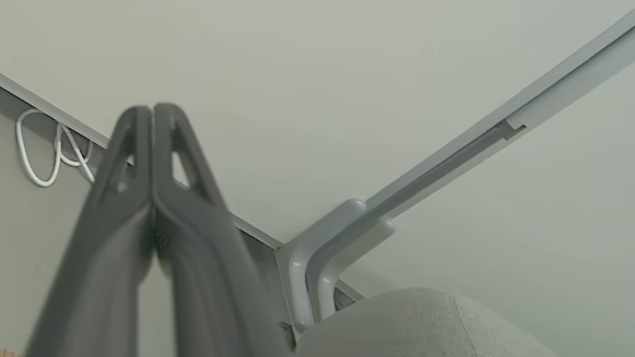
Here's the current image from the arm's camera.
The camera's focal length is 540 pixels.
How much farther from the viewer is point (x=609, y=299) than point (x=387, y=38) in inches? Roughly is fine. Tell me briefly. 20 inches farther.
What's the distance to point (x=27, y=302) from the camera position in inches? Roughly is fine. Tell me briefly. I'd estimate 24 inches.
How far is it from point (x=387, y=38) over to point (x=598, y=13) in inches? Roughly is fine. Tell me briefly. ~11 inches
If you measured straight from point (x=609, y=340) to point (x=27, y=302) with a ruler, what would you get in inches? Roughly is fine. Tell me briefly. It comes to 48 inches.
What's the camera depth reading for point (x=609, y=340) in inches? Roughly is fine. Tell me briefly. Approximately 54 inches.
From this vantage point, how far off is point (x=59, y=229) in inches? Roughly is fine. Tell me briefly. The camera is 28 inches from point (x=59, y=229).
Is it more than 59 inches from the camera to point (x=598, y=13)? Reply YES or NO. NO
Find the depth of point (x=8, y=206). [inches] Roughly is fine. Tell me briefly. I'd estimate 26 inches.
